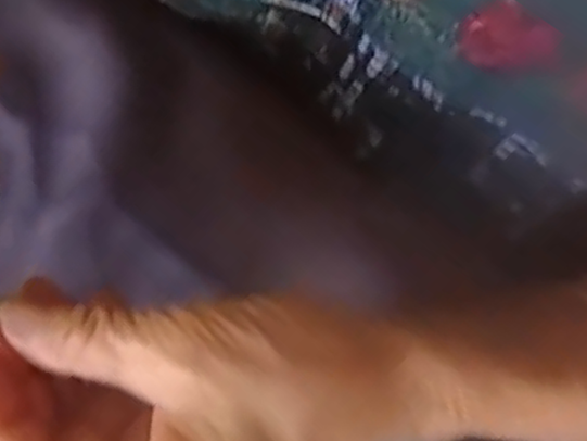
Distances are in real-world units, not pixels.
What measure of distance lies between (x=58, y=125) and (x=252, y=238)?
8.5 centimetres

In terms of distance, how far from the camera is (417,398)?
0.684 feet

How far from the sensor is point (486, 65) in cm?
23.1

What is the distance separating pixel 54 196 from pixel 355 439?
13.8 centimetres

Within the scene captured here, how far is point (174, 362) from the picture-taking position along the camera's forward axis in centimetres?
19.1

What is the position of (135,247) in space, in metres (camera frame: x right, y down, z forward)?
(-0.058, 0.010, 0.270)

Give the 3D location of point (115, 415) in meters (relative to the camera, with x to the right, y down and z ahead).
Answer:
(-0.053, 0.058, 0.217)

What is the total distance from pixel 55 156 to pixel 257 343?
12.3 centimetres

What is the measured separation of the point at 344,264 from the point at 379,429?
8.7cm

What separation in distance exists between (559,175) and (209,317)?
120 millimetres

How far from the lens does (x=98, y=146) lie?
0.895 feet

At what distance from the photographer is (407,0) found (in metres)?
0.228

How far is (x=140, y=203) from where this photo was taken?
272 millimetres

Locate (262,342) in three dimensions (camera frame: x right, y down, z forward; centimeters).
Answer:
(-0.9, 3.1, 19.5)

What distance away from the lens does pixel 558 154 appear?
0.247 metres

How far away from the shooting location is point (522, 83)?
0.231m

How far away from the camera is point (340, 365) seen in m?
0.198
